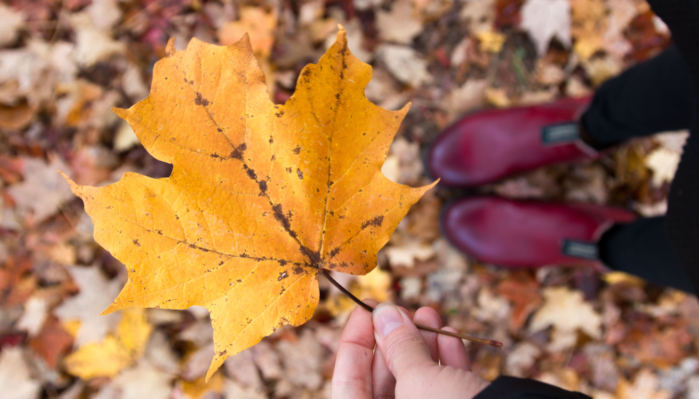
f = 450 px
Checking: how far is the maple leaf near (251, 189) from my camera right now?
~20.6cm
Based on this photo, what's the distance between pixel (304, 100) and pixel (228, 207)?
~6.0cm
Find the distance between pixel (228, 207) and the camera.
~20.4cm
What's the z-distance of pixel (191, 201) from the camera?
~19.9cm
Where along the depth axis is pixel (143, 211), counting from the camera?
~19.4cm
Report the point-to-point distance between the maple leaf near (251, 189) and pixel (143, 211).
~4.7cm
